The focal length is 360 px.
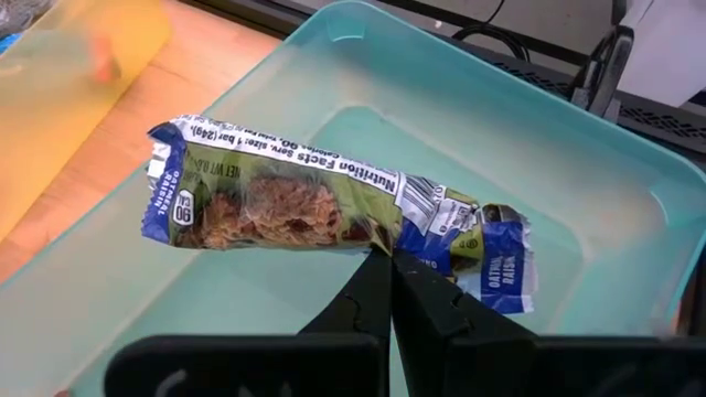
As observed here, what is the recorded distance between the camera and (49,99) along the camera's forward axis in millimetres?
197

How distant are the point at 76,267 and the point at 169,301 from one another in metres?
0.060

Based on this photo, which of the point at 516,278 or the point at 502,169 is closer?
the point at 516,278

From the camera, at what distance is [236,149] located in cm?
10.0

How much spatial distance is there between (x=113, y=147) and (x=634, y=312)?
302mm

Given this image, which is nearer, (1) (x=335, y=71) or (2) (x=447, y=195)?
(2) (x=447, y=195)

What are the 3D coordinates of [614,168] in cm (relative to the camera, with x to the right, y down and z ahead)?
(12.6, -1.6, 17.1)

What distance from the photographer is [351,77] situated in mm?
244

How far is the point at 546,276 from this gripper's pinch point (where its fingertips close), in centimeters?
11.9

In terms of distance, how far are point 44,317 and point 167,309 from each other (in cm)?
6.5

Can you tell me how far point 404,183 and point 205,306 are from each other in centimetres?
13.6

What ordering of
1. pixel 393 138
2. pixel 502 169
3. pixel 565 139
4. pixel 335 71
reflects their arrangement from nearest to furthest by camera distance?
1. pixel 565 139
2. pixel 502 169
3. pixel 393 138
4. pixel 335 71

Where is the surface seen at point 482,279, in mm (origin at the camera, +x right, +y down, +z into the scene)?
(37, 23, 103)

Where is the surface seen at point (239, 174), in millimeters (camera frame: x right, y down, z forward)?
(-32, -7, 99)

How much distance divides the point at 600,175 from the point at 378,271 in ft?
0.501

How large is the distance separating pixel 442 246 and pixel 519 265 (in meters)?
0.023

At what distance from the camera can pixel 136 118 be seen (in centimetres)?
24.1

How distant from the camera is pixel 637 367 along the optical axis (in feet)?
0.116

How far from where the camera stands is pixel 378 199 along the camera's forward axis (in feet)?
0.336

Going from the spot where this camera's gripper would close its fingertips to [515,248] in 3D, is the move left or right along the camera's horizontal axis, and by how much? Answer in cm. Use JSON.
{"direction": "right", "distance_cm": 3.6}

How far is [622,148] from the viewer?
0.163 m

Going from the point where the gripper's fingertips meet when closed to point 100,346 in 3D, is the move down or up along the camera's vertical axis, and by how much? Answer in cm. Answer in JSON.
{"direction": "down", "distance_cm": 5.5}

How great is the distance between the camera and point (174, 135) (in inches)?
3.92

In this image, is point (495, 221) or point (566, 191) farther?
point (566, 191)

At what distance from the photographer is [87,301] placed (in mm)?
188

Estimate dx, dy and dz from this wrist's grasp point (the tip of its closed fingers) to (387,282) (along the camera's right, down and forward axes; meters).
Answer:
(-0.003, 0.000, -0.029)

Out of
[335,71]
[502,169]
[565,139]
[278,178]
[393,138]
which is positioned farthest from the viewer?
[335,71]
